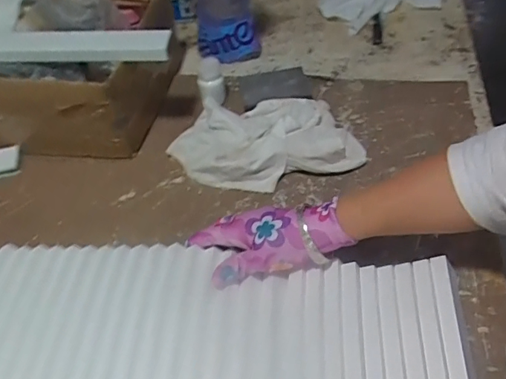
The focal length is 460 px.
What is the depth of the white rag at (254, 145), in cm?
59.8
